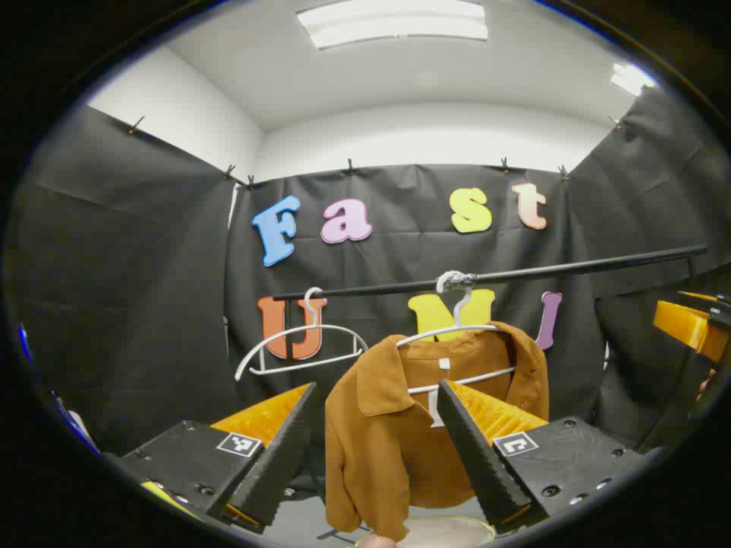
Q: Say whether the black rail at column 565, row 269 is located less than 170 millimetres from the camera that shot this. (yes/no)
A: no
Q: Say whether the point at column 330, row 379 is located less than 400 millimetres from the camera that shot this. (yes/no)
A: no
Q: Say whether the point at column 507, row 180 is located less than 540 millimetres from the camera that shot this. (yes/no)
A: no
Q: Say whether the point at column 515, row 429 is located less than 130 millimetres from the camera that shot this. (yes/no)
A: yes
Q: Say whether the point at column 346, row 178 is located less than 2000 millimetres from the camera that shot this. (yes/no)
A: yes
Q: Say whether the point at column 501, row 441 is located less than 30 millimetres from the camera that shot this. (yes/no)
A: no
